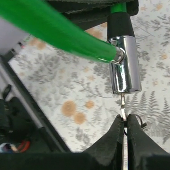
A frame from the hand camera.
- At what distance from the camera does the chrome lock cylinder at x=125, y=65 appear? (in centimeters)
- About 13.1 cm.
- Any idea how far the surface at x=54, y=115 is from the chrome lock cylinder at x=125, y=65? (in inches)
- Roughly 15.3 in.
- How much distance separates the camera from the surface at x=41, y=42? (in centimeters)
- Looks like 60.3 cm.
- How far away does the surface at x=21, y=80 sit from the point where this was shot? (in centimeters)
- About 58.5 cm from the camera.
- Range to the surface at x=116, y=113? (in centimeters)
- It's about 42.5 cm away.
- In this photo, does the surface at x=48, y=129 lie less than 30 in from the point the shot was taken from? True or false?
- true
